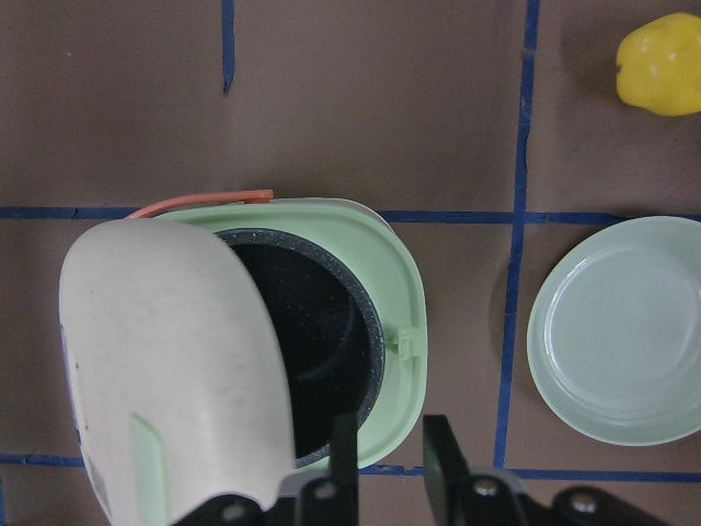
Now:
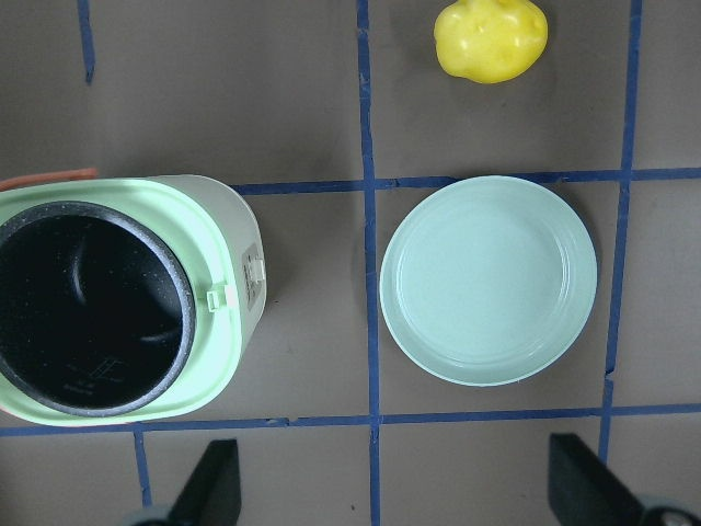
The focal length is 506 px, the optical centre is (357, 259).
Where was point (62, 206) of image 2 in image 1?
[253, 234]
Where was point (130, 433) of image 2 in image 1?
hidden
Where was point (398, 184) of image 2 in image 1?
[550, 219]
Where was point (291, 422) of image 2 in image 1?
[406, 471]
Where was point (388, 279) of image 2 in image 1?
[537, 324]
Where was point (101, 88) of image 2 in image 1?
[238, 99]
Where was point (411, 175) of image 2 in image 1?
[566, 210]
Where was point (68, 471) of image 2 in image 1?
hidden
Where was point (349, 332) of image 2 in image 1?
[480, 376]
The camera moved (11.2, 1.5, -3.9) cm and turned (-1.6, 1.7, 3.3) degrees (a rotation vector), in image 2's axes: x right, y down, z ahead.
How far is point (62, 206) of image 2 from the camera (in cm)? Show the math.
In image 1: (253, 234)
Lens distortion: small
Without the rotation = (253, 234) rotated by (1.6, -1.7, -3.3) degrees = (235, 226)
Disparity in x = 235 - 62 = 173 px
Pixels from centre = 235 - 357 = -122 px
Depth = (focal length * move right - pixels from centre * move ahead) / disparity = (506 * 11.2 - (-122) * (-3.9)) / 173 = (5667.2 - 475.8) / 173 = 5191.4 / 173 = 30.0 cm
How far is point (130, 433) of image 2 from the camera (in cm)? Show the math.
In image 1: hidden, so can't triangulate
Depth ≈ 52.9 cm
